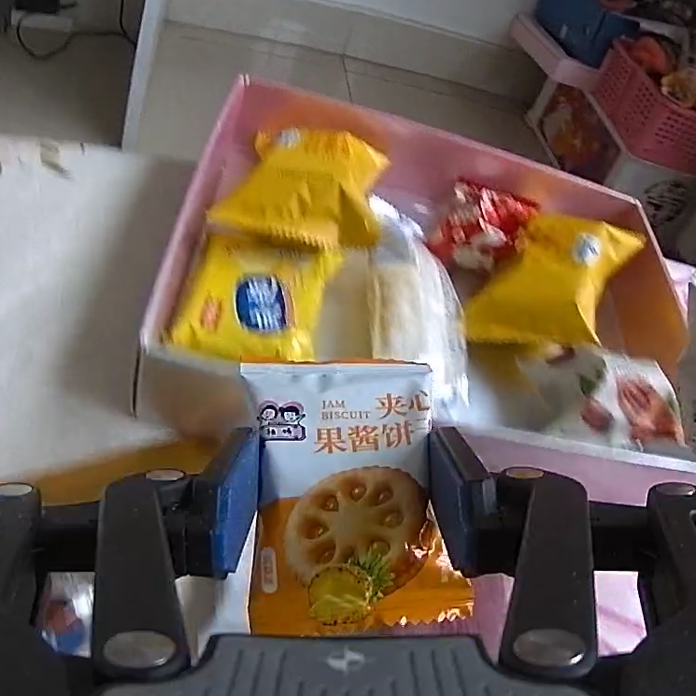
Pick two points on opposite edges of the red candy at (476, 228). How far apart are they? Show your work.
Actual size ≈ 4.1 cm
Endpoints: (443, 211), (514, 248)
Size in pixels = sqrt((514 - 443)^2 + (248 - 211)^2) = 80 px
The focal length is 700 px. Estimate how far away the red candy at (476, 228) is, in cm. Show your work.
Distance from the camera = focal length * actual size / size in pixels = 700 * 4.1 / 80 = 35.9 cm
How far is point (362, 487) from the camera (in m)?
0.13
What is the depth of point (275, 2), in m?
1.10
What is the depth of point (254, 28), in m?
1.12
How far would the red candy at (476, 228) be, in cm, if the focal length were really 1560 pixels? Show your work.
Distance from the camera = focal length * actual size / size in pixels = 1560 * 4.1 / 80 = 79.9 cm
